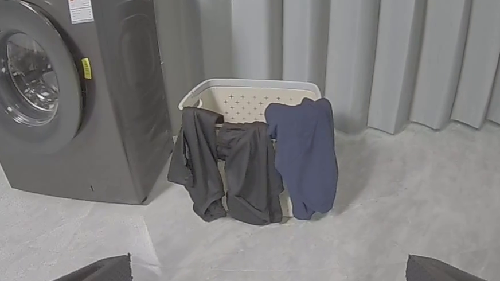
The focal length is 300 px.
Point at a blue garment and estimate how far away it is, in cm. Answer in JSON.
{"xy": [301, 129], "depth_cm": 72.2}
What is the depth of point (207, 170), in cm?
79.1
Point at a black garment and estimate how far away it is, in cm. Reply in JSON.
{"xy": [252, 175], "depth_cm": 77.3}
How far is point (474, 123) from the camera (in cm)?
127.0
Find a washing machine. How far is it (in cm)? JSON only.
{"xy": [53, 16], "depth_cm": 66.0}
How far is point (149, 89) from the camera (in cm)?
100.2
